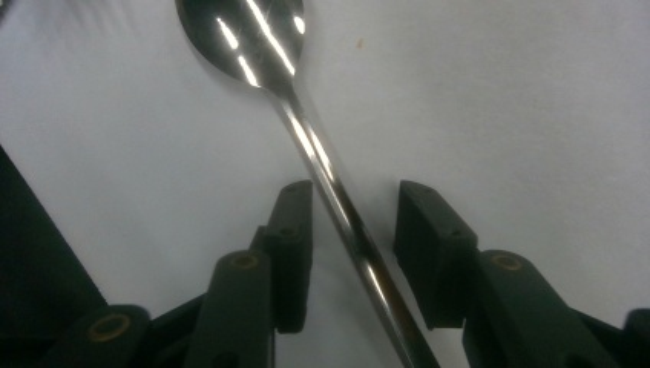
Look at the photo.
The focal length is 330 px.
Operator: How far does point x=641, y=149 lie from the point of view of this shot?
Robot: Around 11.4 cm.
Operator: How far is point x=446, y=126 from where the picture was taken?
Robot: The camera is 11.2 cm from point x=446, y=126.
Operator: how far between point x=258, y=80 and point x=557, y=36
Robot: I'd say 10.1 cm.
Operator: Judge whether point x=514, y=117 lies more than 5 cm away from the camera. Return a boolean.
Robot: true
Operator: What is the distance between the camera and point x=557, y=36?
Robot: 11.1 cm, roughly.
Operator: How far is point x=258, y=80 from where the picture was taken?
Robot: That's 10.5 cm.
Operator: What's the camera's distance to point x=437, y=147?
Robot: The camera is 11.3 cm from point x=437, y=147.
